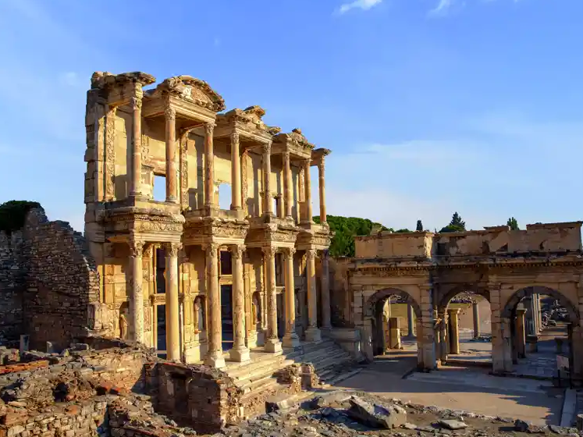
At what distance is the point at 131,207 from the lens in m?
17.3

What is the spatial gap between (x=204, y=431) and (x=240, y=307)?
7827mm

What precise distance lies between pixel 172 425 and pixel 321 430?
3665 mm

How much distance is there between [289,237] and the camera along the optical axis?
25622mm

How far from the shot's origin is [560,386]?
20.5m

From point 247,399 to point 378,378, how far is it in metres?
7.93

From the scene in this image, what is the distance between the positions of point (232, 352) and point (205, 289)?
3.27 m

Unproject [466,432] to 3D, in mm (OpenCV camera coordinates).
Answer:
(3462, 4244, 9681)

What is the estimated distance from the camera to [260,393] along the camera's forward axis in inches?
716

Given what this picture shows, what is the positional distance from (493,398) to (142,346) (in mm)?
13300

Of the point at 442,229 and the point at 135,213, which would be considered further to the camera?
the point at 442,229

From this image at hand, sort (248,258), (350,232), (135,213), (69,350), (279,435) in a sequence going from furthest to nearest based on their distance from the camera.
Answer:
(350,232) > (248,258) > (135,213) > (69,350) > (279,435)

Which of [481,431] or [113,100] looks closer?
[481,431]

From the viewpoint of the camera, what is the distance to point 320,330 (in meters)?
27.4

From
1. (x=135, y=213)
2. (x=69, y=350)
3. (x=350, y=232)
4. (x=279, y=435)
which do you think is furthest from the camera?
(x=350, y=232)

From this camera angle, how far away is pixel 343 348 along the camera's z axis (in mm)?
26868

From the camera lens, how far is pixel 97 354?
1372 centimetres

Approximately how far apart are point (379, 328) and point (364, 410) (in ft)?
64.0

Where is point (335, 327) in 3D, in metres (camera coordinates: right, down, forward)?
(2.65, 6.50, 29.25)

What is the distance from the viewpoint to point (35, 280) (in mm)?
19483

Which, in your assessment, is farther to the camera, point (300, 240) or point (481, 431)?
point (300, 240)

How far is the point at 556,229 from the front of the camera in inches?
872

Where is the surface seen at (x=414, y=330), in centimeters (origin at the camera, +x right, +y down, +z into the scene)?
(985, 900, 3936)
